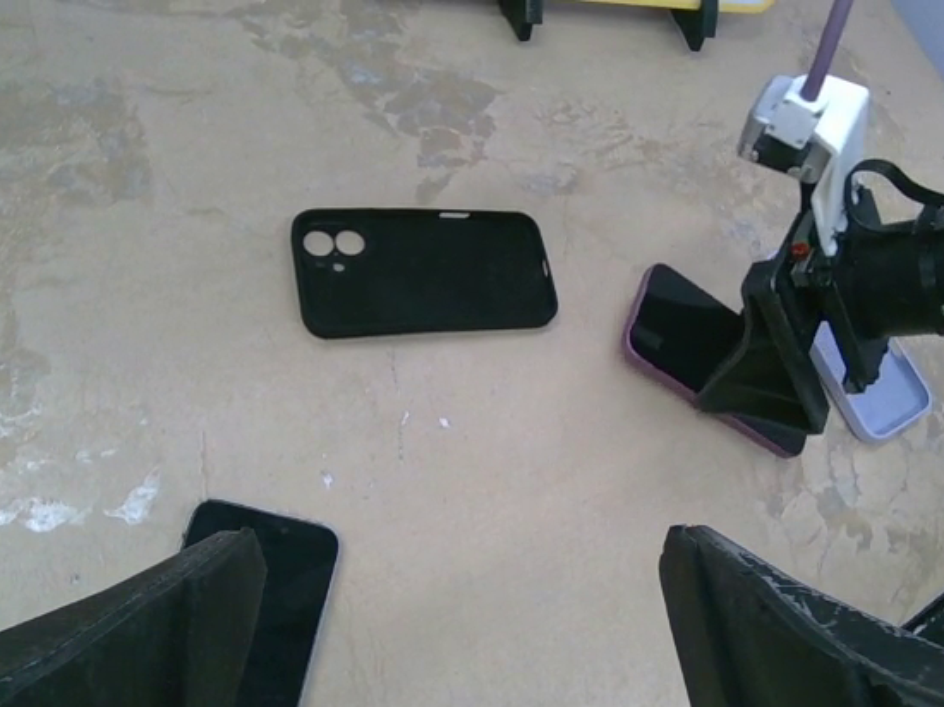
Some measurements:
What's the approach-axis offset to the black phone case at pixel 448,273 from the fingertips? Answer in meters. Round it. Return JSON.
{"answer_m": 0.27}
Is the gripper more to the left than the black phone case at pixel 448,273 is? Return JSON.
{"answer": false}
